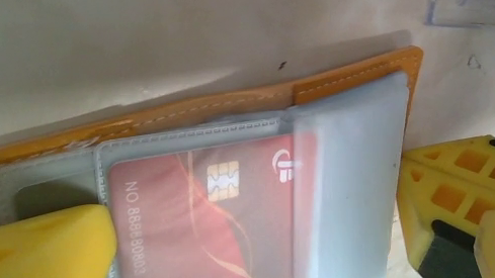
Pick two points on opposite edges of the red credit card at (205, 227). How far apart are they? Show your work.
Actual span ~ 4.9 cm
Edges: (115, 227), (292, 227)
Apparent span = 292 - 115 = 177 px
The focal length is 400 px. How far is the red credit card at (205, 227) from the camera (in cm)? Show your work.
Distance from the camera = focal length * actual span / apparent span = 400 * 4.9 / 177 = 11.1 cm
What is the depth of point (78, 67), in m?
0.085
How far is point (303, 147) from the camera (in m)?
0.111
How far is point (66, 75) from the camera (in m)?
0.085
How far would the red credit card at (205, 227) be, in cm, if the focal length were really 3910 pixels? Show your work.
Distance from the camera = focal length * actual span / apparent span = 3910 * 4.9 / 177 = 108.2 cm
